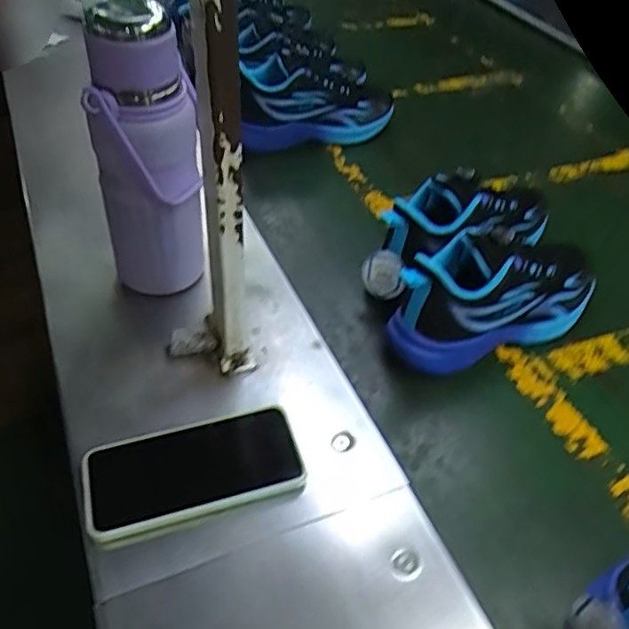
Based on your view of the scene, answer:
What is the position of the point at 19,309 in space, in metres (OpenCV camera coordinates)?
(-0.547, -0.009, 1.150)

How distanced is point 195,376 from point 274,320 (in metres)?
0.10

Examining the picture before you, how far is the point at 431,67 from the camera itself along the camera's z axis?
1.15 metres

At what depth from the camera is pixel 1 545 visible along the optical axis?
1442mm

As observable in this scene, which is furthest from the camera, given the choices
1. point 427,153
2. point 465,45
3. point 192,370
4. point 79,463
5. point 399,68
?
point 465,45

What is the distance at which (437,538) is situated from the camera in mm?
462

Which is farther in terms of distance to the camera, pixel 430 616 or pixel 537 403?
pixel 537 403

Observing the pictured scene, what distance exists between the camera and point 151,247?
23.31 inches

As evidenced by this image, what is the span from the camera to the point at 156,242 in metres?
0.59

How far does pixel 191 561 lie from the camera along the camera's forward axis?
0.44 m

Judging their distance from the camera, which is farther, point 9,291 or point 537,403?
point 9,291

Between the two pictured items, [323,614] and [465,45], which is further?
[465,45]

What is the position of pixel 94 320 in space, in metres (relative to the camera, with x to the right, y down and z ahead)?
(-0.223, 0.006, 0.630)

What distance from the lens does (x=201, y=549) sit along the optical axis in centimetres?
44.9

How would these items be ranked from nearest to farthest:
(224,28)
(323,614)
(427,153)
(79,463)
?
(224,28), (323,614), (79,463), (427,153)

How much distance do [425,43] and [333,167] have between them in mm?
522

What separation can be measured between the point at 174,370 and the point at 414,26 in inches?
40.97

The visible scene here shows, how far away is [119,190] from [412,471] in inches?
13.70

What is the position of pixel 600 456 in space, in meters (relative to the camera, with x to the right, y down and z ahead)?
(0.250, 0.124, 0.544)

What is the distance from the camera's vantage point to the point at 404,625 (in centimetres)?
41.6

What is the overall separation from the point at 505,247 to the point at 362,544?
0.29m

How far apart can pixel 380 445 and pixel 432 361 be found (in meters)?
0.12

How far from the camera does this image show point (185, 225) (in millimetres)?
579
